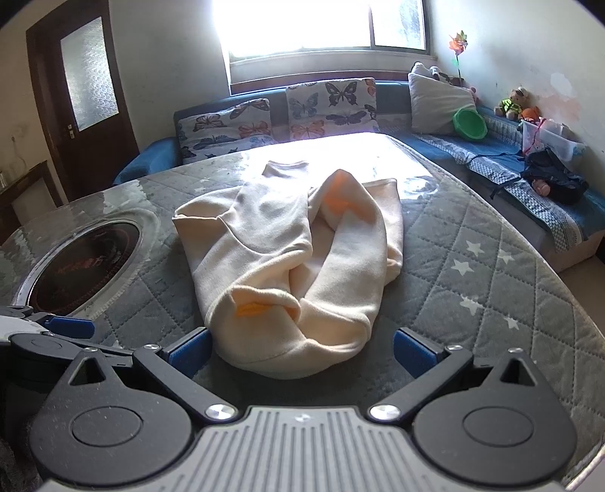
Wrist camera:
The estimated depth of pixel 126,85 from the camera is 143.8 cm.
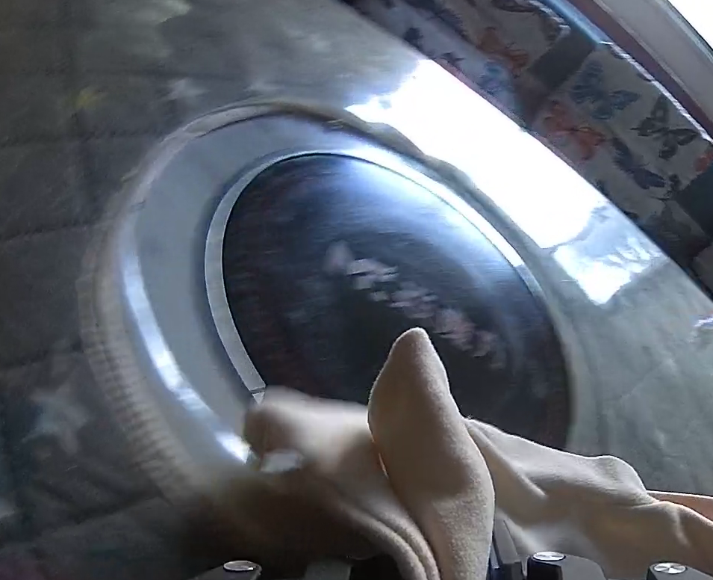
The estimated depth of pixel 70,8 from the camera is 30.7 cm.
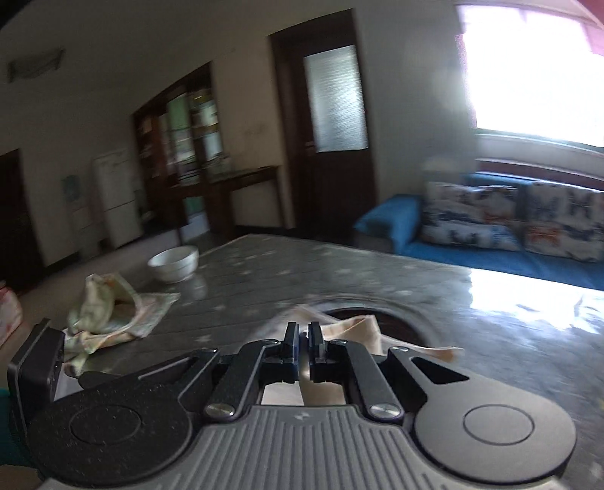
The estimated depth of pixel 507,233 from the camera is 134.2 cm.
